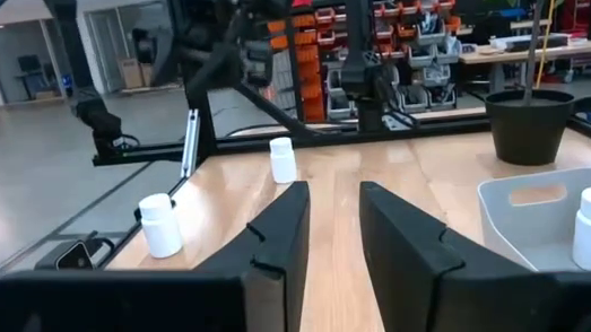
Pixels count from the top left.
Q1. Could you estimate how far the bottle located at (161, 227) is from the camera? Answer in inches. A rough figure will do.
A1. 17 inches

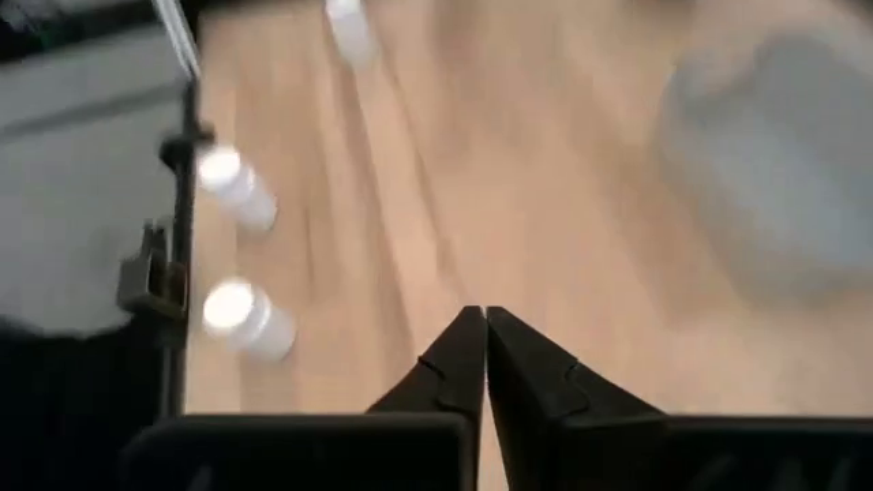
Q2. Could you estimate how far the bottle located at (243, 319) is from the camera? Answer in inches. A rough figure will do.
A2. 12 inches

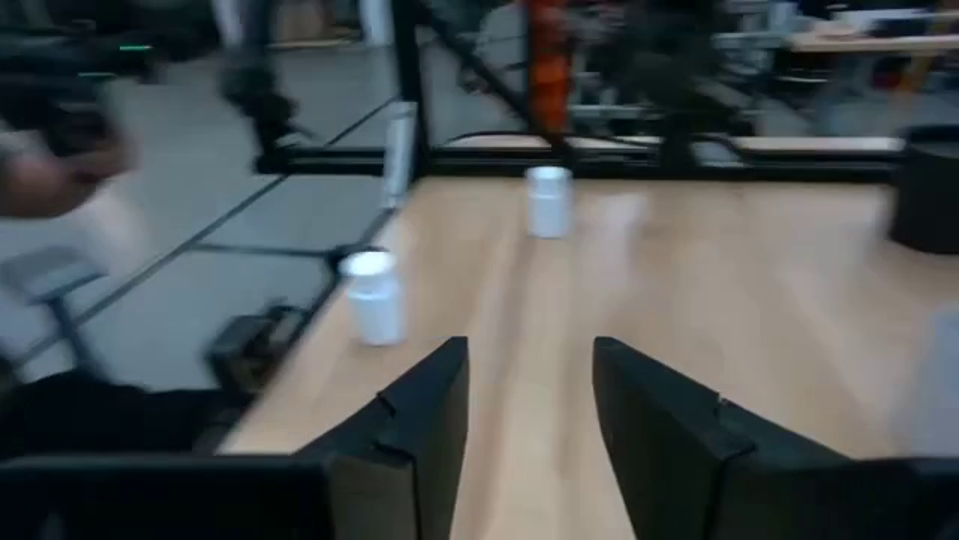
Q3. Could you estimate how far the bottle located at (375, 290) is from the camera? Answer in inches. A rough figure will do.
A3. 15 inches

